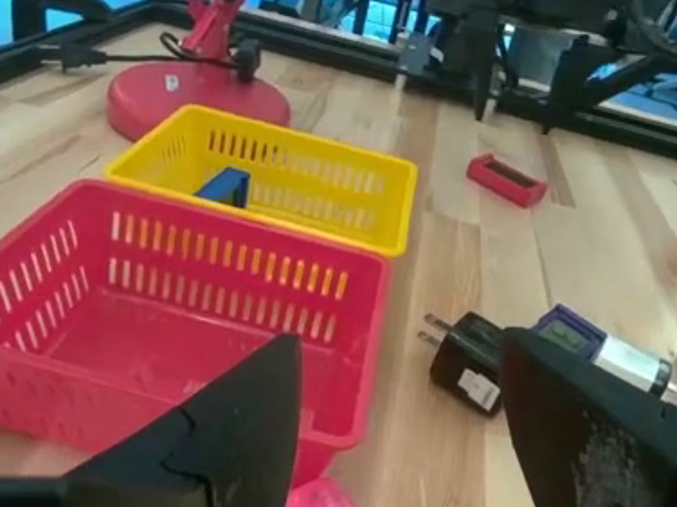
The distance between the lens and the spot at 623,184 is 59 centimetres.
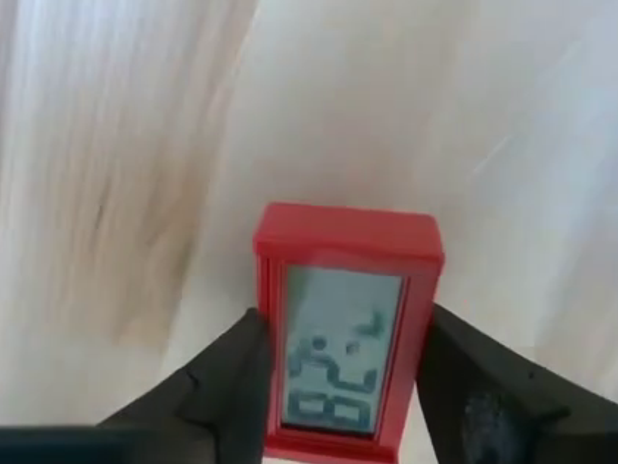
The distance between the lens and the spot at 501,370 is 7 centimetres.
